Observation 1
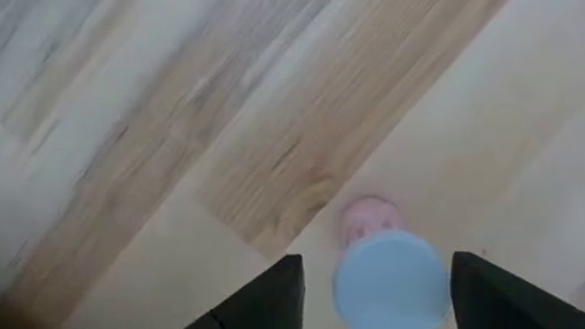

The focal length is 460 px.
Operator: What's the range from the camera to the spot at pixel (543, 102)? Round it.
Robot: 0.15 meters.
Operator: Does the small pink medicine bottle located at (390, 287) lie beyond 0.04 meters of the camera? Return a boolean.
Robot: True
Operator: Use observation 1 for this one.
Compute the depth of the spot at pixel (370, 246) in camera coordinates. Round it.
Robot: 0.10 meters.
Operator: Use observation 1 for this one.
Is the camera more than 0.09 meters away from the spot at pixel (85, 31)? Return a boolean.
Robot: True
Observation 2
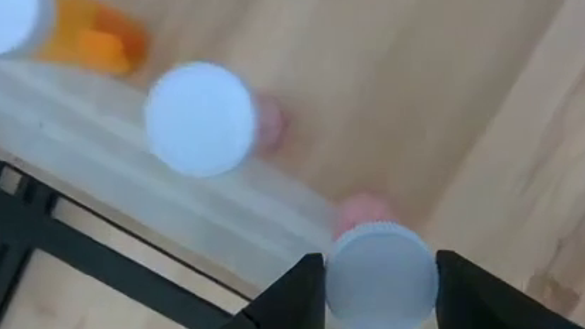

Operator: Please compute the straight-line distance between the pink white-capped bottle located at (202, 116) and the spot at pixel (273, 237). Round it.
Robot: 0.07 meters.
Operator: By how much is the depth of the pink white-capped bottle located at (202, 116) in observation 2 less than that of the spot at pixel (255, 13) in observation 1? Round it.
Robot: 0.05 meters.
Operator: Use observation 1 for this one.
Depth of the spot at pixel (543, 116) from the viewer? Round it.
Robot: 0.15 meters.
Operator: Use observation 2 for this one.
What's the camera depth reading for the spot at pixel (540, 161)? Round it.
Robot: 0.30 meters.
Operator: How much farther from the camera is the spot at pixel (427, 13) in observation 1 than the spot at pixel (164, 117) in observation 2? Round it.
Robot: 0.04 meters.
